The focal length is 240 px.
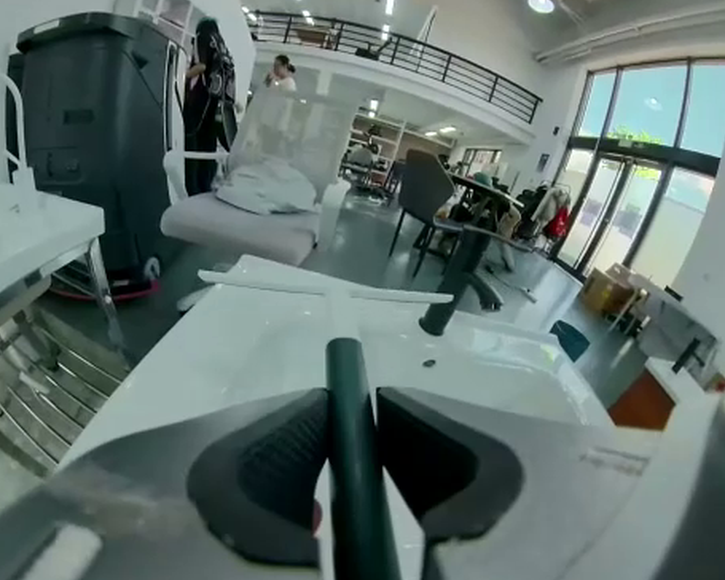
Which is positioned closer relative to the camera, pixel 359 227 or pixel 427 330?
pixel 427 330

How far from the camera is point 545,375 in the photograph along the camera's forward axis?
0.39 m

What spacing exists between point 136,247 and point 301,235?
2.186ft

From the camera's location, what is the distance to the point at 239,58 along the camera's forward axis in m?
2.21

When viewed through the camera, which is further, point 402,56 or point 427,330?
point 402,56

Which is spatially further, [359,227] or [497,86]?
[497,86]

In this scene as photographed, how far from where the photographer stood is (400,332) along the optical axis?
0.39 meters

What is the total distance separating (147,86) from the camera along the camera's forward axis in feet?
1.54

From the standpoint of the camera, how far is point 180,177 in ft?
1.97

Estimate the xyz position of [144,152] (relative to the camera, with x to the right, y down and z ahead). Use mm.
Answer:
(-782, -486, 588)

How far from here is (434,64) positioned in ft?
12.25

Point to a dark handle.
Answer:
(359,489)

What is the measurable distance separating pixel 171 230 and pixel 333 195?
1.529ft

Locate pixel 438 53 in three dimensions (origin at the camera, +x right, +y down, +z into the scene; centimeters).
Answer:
(173.2, -490.6, 364.5)

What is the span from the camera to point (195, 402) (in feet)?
0.65

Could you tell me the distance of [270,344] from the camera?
0.29 meters

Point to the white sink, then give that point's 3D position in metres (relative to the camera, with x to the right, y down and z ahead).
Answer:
(223,362), at (-0.156, 0.085, 0.246)

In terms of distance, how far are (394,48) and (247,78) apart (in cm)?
318.5

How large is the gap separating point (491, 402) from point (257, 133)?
1069mm

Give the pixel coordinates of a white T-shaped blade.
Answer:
(303, 279)
